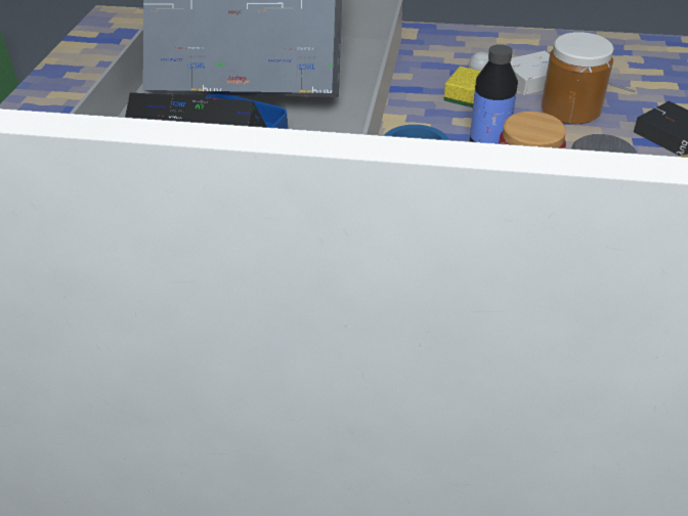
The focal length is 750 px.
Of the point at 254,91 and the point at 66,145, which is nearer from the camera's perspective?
the point at 66,145

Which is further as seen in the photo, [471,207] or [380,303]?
[380,303]

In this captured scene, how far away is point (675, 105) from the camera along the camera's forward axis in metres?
1.086

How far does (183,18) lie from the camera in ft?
3.616

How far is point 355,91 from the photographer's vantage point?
118.1 centimetres

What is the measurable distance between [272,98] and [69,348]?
2.549ft

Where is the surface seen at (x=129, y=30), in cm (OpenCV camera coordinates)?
(-38.8, -41.3, 136.8)

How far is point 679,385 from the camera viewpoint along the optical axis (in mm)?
392

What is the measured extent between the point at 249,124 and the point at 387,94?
0.315 meters

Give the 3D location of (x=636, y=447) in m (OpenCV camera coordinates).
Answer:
(0.168, 0.109, 0.432)

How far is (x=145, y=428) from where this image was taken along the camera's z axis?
0.499 meters

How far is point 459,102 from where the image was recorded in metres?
1.148

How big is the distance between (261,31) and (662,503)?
842 mm

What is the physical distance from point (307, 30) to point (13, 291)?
2.431 ft

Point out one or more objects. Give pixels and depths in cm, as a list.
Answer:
- jar [577, 78]: 104.8 cm
- bottle [493, 96]: 98.8 cm
- box [677, 129]: 103.9 cm

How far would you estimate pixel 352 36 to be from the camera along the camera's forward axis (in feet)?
4.332

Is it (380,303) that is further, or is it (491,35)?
(491,35)

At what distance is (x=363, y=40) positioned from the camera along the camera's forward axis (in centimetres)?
131.3
